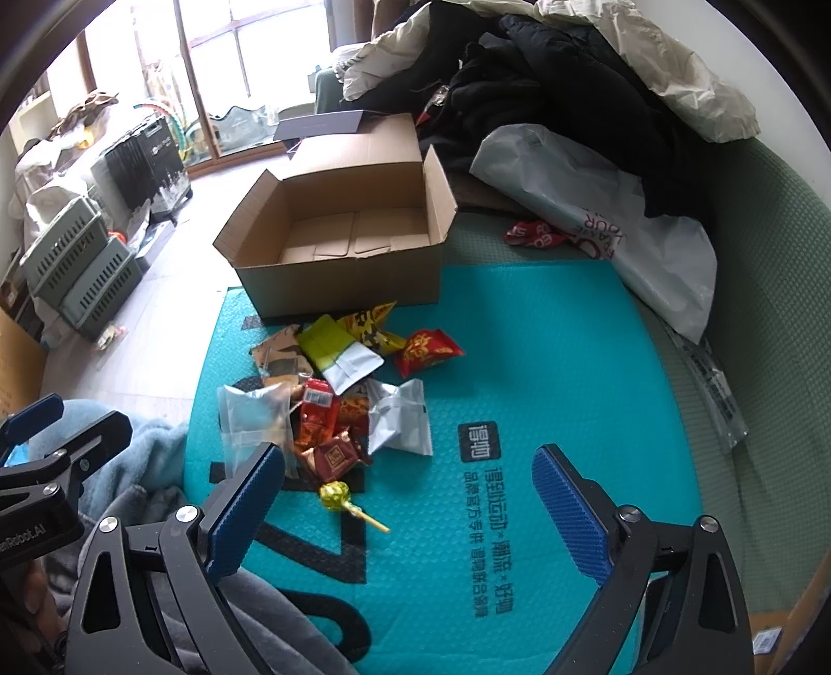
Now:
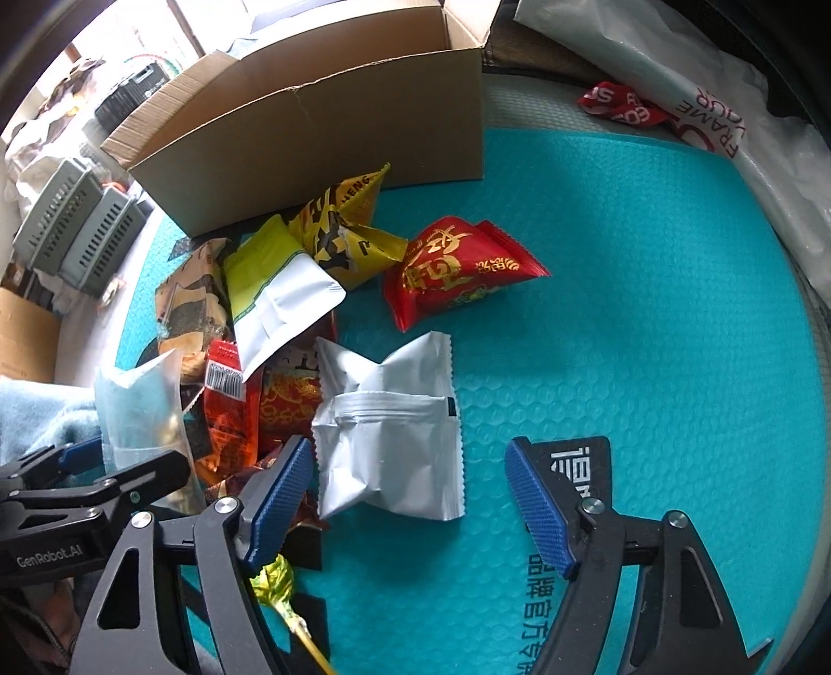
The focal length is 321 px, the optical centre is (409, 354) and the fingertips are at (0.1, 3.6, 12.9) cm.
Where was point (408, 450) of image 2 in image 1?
[410, 420]
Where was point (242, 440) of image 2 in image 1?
[323, 427]
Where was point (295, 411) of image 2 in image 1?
[356, 411]
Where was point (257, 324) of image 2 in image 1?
[341, 371]
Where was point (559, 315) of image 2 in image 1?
[471, 371]
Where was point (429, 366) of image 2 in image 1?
[415, 392]
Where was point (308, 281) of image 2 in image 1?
[364, 354]
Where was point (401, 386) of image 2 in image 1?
[406, 396]
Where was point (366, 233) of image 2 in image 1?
[388, 335]
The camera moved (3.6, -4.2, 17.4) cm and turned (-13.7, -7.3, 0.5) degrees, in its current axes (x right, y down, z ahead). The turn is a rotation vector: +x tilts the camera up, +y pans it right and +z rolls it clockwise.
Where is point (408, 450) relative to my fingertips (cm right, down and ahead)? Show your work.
In image 1: (410, 420)
Lens distortion: small
Corrected for the turn = (410, 420) rotated by (13.7, 7.3, -0.5) degrees = (451, 342)
Parallax in y = 342 − 450 = -108 px
Pixels from centre = 342 − 354 = -12 px
Depth = (focal length × move down − pixels from centre × move ahead) / parallax = (321 × (-4.2) − (-12) × 17.4) / (-108) = (-1348.2 − (-208.8)) / (-108) = -1139.4 / (-108) = 10.6 cm
Right of the camera = (x − centre x) × depth / focal length = (408 − 409) × 10.6 / 321 = 0.0 cm
Down from the camera = (y − centre y) × depth / focal length = (450 − 354) × 10.6 / 321 = 3.2 cm
Offset = (right, down, depth) − fingertips = (0.0, 3.2, 10.6) − (0.1, 3.6, 12.9) = (-0.1, -0.4, -2.3) cm
If I closed now, would that point be between the fingertips? yes
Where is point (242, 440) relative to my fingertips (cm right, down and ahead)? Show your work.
In image 1: (323, 427)
Lens distortion: too large to triangulate
Estimated depth ≈ 13.1 cm
Right of the camera ≈ -7.8 cm
Down from the camera ≈ 4.0 cm
Offset = (right, down, depth) − fingertips = (-7.8, 4.0, 13.1) − (0.1, 3.6, 12.9) = (-7.9, 0.4, 0.2) cm
If I closed now, would that point be between the fingertips? no
